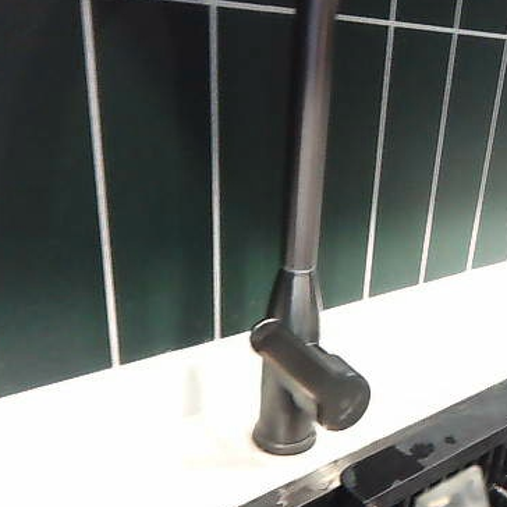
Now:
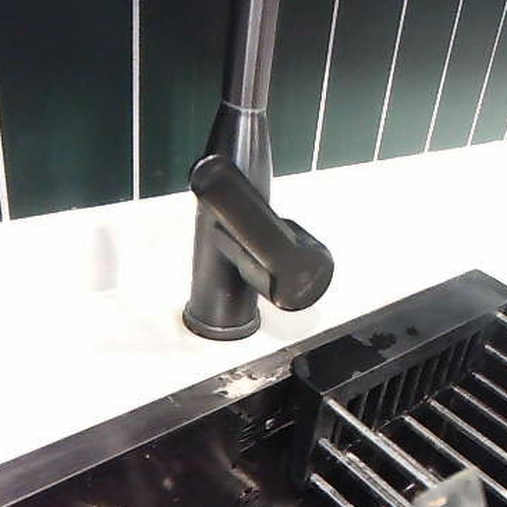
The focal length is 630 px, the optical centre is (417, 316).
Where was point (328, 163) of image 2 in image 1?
[378, 290]
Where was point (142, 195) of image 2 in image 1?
[222, 335]
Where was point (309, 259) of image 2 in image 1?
[349, 388]
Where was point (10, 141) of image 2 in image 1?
[121, 306]
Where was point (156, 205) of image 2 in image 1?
[233, 342]
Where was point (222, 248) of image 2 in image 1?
[281, 381]
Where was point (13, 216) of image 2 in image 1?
[121, 362]
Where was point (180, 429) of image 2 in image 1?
out of view
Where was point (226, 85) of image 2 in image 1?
[283, 250]
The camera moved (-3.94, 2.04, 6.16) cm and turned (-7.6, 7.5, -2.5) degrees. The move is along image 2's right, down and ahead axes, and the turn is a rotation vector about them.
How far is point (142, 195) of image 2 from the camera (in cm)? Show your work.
In image 1: (222, 335)
Lens distortion: small
Corrected for the turn = (222, 335) rotated by (7.6, -7.5, 2.5) degrees = (127, 239)
Shift in y = 239 - 195 = 44 px
Pixels from centre = 239 - 316 = -77 px
Depth = (focal length * move down - pixels from centre * move ahead) / shift = (630 * 2.04 - (-77) * 6.16) / 44 = (1285.2 - (-474.32)) / 44 = 1759.52 / 44 = 40.0 cm
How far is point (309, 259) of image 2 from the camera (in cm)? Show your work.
In image 1: (349, 388)
Lens distortion: small
Corrected for the turn = (349, 388) rotated by (7.6, -7.5, 2.5) degrees = (263, 300)
Shift in x = 263 - 309 = -46 px
Pixels from centre = 263 - 417 = -154 px
Depth = (focal length * move right - pixels from centre * move ahead) / shift = (630 * (-3.94) - (-154) * 6.16) / (-46) = (-2482.2 - (-948.64)) / (-46) = -1533.56 / (-46) = 33.3 cm
